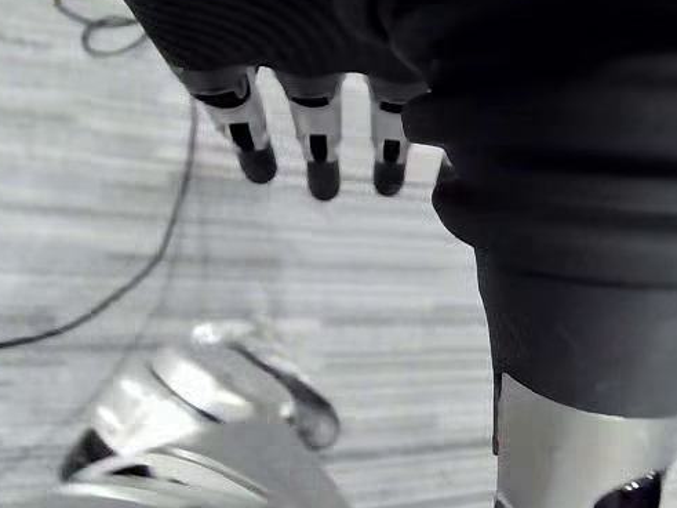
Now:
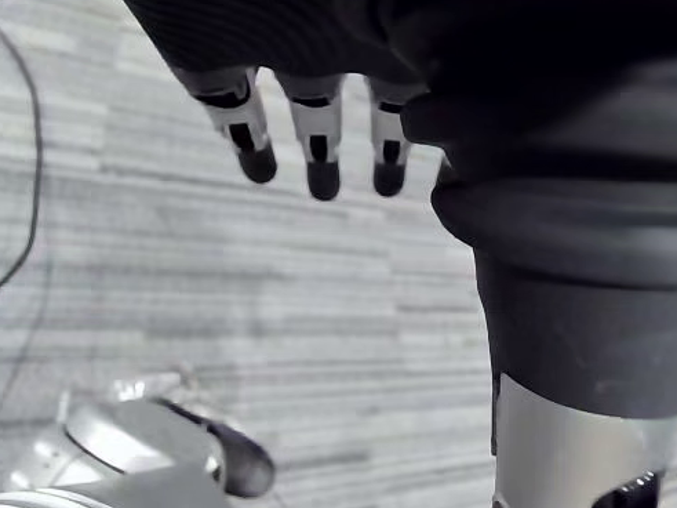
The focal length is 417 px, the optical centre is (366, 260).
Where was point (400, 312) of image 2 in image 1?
hidden
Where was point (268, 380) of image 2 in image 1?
[424, 369]
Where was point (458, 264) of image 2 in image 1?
hidden
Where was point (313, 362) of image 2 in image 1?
[462, 352]
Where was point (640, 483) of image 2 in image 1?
on the gripper
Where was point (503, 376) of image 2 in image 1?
on the gripper
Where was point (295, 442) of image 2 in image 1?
[453, 427]
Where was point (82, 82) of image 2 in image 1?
hidden
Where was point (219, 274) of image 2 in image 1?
[374, 268]
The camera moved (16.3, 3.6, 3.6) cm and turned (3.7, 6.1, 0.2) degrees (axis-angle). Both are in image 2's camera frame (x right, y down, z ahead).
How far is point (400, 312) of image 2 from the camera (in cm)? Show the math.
Same point in image 1: hidden, so can't triangulate
Depth ~ 73.5 cm
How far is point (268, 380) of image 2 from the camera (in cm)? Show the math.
Same point in image 1: (424, 369)
Lens distortion: small
Without the rotation = (424, 369) rotated by (-3.7, -6.1, -0.2) degrees = (380, 397)
Parallax in x = 380 - 268 = 112 px
Pixels from centre = 380 - 366 = 14 px
Depth = (focal length * move right - pixels from centre * move ahead) / parallax = (417 * 16.3 - 14 * 3.6) / 112 = (6797.1 - 50.4) / 112 = 6746.7 / 112 = 60.2 cm
